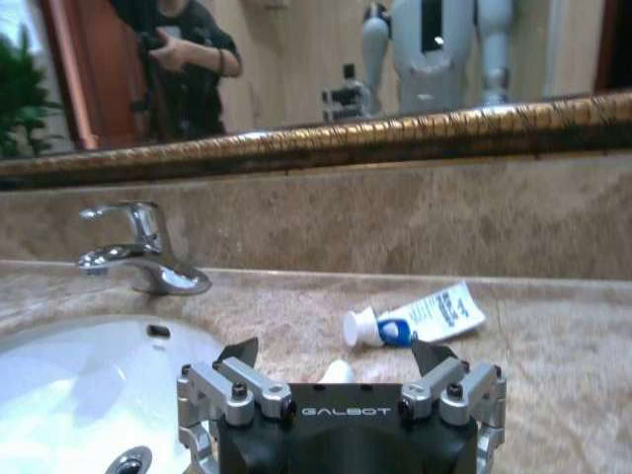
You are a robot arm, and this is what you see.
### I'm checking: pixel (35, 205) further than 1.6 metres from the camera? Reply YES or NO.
NO.

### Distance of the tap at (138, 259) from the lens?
Approx. 0.472 metres.

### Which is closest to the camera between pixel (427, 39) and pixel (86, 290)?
Pixel (86, 290).

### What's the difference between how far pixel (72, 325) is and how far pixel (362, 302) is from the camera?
Approx. 0.099 metres.

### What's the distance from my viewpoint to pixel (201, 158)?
Approx. 0.544 metres.

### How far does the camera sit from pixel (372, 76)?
Approx. 1.321 metres.

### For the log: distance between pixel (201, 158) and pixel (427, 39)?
Approx. 0.939 metres.

